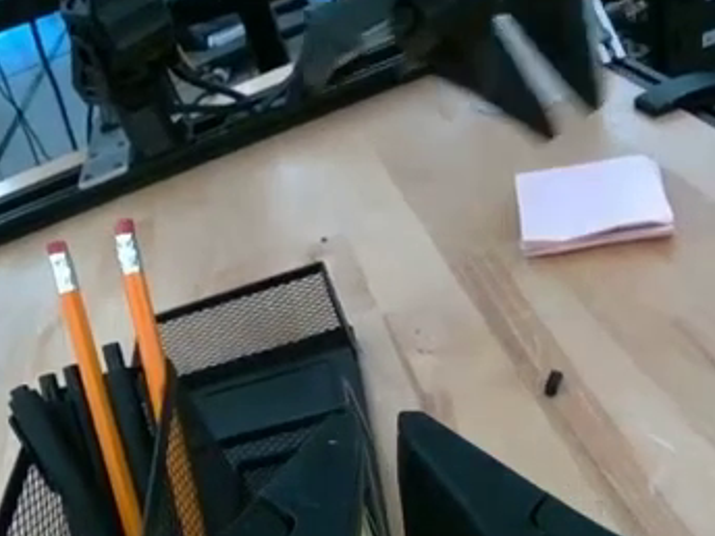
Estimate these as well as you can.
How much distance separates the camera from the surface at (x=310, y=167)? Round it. 22 in
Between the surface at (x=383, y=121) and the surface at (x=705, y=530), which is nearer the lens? the surface at (x=705, y=530)
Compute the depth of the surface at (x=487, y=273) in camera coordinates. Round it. 15 in
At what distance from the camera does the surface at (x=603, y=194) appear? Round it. 15 in
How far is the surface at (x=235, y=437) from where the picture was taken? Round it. 13 in
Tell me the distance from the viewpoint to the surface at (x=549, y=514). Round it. 3 in
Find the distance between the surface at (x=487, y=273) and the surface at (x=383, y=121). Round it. 10 in
